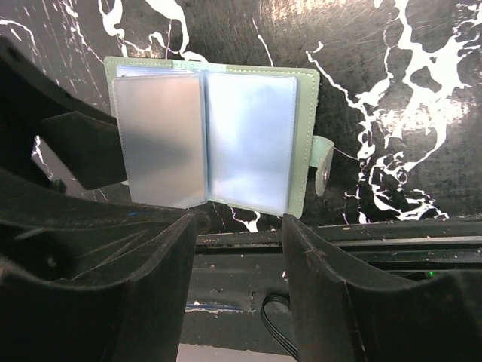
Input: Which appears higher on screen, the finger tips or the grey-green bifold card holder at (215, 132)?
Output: the grey-green bifold card holder at (215, 132)
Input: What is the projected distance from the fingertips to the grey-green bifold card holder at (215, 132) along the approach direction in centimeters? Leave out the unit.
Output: 7.8
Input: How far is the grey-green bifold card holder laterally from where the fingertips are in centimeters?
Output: left by 1.7
